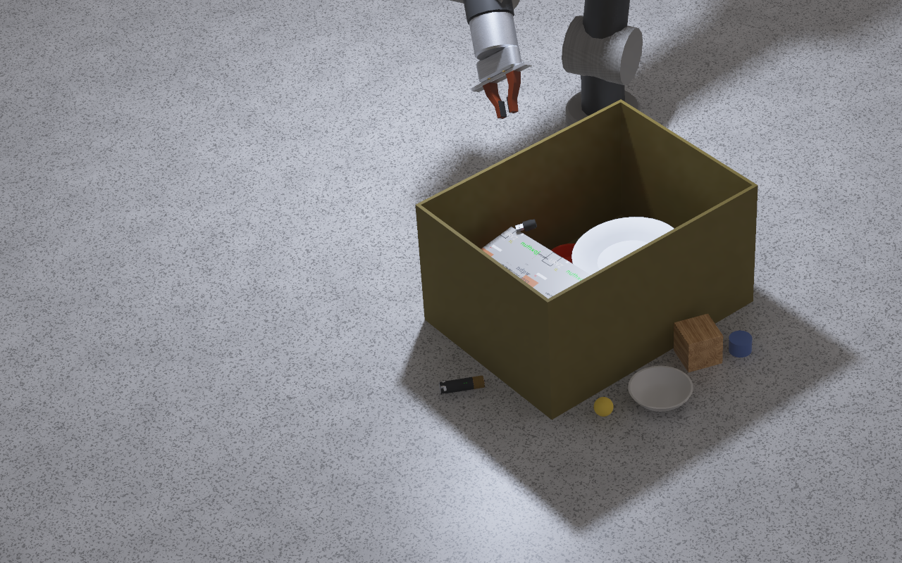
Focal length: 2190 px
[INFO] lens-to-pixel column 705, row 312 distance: 3.27 metres.
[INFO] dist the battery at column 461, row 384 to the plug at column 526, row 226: 0.26 metres.
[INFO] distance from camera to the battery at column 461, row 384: 3.20 metres.
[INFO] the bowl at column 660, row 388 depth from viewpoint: 3.19 metres.
